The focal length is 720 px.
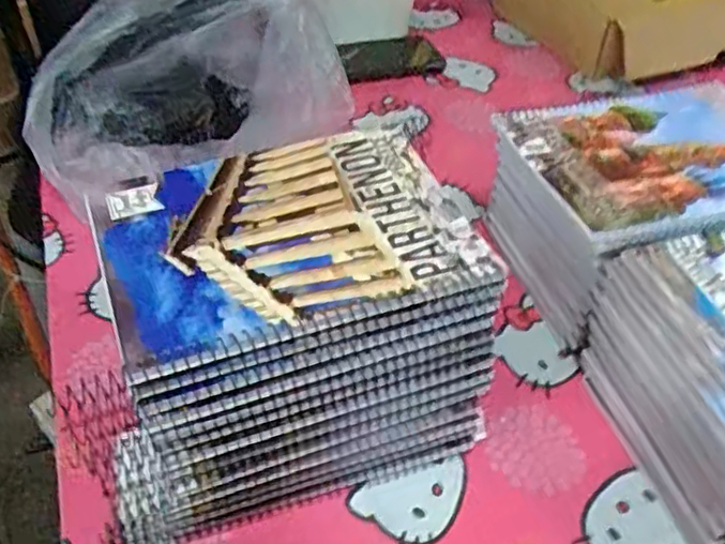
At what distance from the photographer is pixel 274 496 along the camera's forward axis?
16.78 inches

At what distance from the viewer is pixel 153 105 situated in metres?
0.689

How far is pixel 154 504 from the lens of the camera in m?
0.387

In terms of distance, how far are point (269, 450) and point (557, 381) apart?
0.760ft

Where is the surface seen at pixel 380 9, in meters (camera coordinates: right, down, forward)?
(0.021, -0.316, 0.883)

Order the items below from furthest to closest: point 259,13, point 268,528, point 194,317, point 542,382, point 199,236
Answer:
1. point 259,13
2. point 542,382
3. point 268,528
4. point 199,236
5. point 194,317

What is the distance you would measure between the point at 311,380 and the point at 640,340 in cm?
20.6

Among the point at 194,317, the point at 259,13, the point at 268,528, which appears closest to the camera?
the point at 194,317

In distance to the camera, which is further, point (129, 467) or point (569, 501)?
point (569, 501)

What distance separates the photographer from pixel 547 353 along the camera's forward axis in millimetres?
543

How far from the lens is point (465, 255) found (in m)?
0.390

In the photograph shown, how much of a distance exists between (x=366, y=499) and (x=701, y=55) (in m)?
0.665

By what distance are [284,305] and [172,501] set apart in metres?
0.135

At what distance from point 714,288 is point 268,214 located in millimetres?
260

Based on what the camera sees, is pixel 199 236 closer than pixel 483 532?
Yes

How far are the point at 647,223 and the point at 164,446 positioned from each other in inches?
12.74

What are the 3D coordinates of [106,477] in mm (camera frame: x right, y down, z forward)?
(-129, 104, 356)

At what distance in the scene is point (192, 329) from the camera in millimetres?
346

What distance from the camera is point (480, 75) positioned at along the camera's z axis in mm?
848

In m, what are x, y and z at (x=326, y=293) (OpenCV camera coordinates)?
(-0.019, 0.011, 0.363)

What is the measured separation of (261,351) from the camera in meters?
0.349

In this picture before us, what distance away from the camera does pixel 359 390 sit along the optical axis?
398mm

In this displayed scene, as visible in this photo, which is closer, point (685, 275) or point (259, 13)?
point (685, 275)
